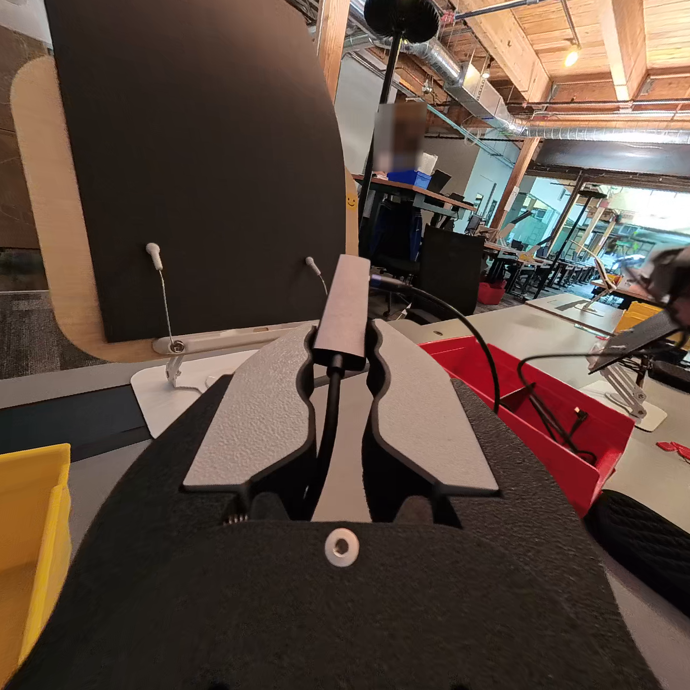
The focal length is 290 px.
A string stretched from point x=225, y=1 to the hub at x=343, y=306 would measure 16.5 inches.
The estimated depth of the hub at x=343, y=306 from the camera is 5.4 inches.
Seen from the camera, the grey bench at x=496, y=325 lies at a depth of 48.6 inches.
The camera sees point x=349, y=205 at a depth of 16.4 inches.
